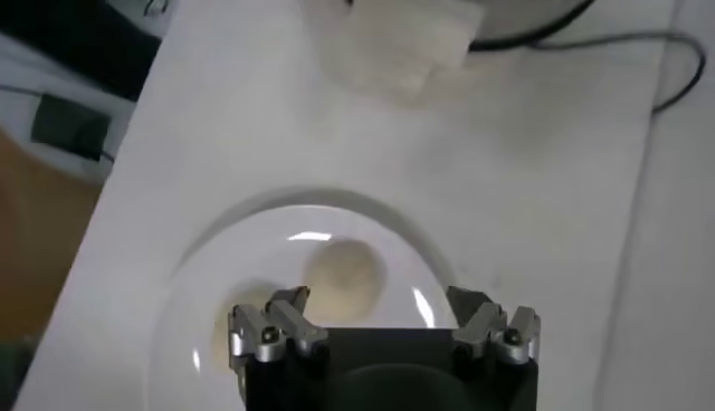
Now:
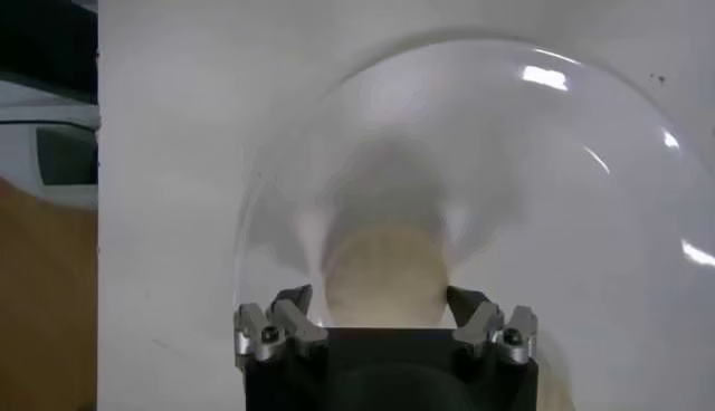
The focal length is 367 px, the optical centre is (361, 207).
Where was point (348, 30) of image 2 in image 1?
[287, 171]
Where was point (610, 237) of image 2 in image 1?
hidden
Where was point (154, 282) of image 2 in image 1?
[104, 304]
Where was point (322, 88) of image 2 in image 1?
[259, 204]
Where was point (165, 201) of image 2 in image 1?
[130, 251]
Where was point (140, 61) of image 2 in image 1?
[142, 151]
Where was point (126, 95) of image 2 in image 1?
[125, 171]
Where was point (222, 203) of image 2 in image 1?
[169, 263]
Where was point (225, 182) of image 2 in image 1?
[175, 249]
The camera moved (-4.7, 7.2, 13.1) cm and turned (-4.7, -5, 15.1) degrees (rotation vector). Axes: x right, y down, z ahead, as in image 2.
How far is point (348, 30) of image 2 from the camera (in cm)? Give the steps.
Same point in image 1: (287, 171)
Lens distortion: small
Without the rotation = (287, 171) rotated by (4.7, 5, -15.1) degrees = (308, 158)
Disparity in y = 158 - 30 = 128 px
Pixels from centre = 158 - 207 = -49 px
Depth = (focal length * move down - pixels from centre * move ahead) / disparity = (367 * 7.2 - (-49) * 13.1) / 128 = (2642.4 - (-641.9)) / 128 = 3284.3 / 128 = 25.7 cm
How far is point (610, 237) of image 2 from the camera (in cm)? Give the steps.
Same point in image 1: hidden, so can't triangulate
Depth by eye ~ 24.8 cm
